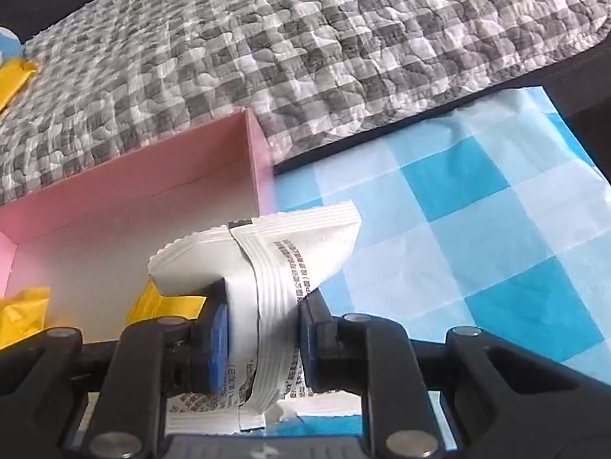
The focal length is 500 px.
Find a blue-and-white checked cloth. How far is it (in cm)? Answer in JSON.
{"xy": [493, 223], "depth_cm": 26.4}
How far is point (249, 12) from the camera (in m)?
0.407
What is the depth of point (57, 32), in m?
0.722
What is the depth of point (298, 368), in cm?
13.0
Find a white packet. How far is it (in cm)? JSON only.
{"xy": [268, 259], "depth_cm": 13.7}
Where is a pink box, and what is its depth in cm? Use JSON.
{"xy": [84, 235], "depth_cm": 38.2}
